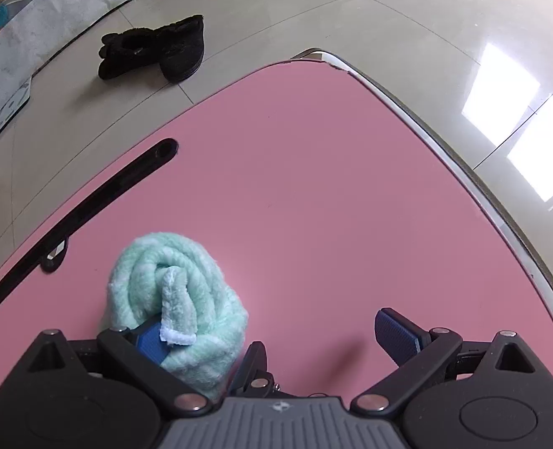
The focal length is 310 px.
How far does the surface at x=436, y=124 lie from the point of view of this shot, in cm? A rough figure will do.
approximately 49 centimetres
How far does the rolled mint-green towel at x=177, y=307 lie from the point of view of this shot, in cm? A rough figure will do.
approximately 10 centimetres
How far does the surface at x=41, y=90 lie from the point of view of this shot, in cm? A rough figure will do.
approximately 87 centimetres
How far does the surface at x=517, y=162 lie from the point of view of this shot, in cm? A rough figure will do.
approximately 44 centimetres
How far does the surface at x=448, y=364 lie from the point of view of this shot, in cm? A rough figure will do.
approximately 7 centimetres
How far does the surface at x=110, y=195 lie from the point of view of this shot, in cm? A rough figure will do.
approximately 23 centimetres
